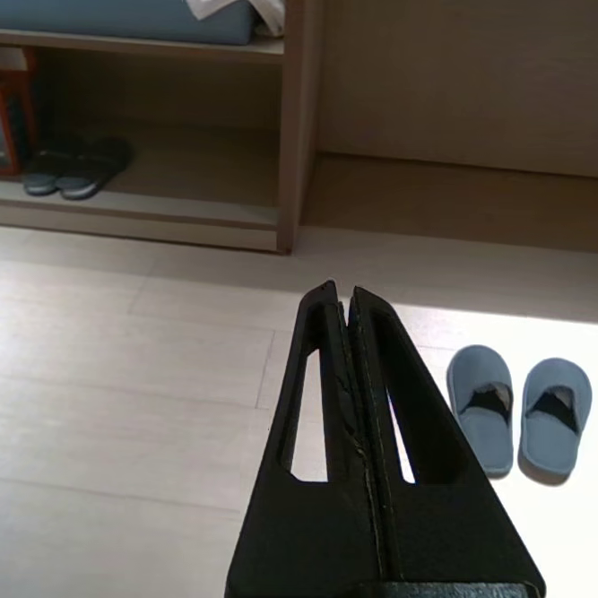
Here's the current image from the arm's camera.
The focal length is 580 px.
Question: Give your best guess for how wide the slipper at (559, 388) is. Write numbers in words.
Answer: Ten centimetres.

Question: what depth is the slipper at (559, 388) at
Write numbers in words.
Answer: Ninety-five centimetres.

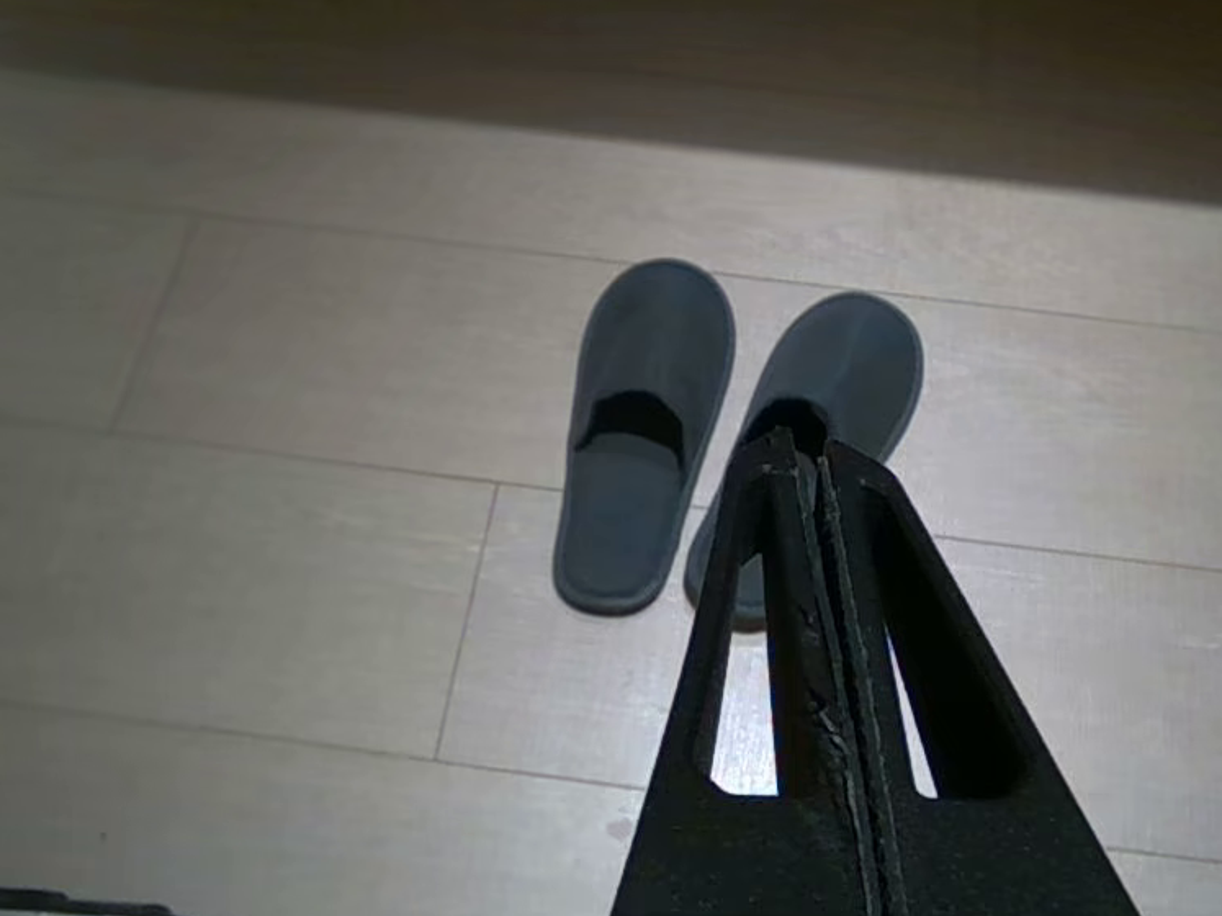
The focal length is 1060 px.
Question: what depth is the slipper at (661, 336) at
Write numbers in words.
Answer: Seventy-four centimetres.

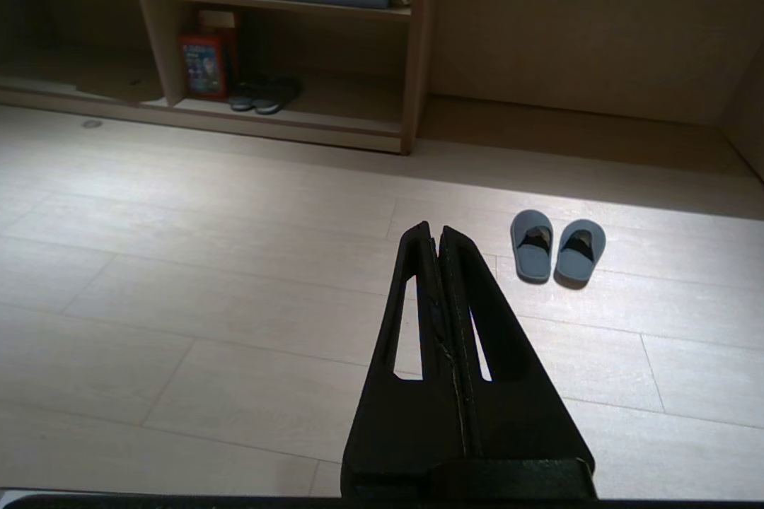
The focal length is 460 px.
Question: what depth is the slipper at (532, 230) at
Write numbers in words.
Answer: One hundred seventeen centimetres.

